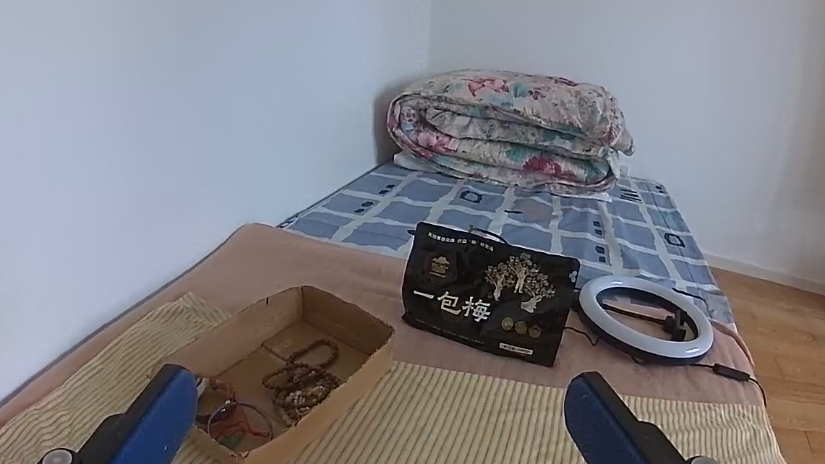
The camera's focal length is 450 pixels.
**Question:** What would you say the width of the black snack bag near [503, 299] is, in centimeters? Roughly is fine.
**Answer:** 15 cm

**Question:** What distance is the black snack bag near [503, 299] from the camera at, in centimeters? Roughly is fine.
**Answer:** 58 cm

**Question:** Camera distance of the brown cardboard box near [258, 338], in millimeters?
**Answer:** 571 mm

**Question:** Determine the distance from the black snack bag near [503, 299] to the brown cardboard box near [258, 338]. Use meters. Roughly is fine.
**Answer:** 0.33 m

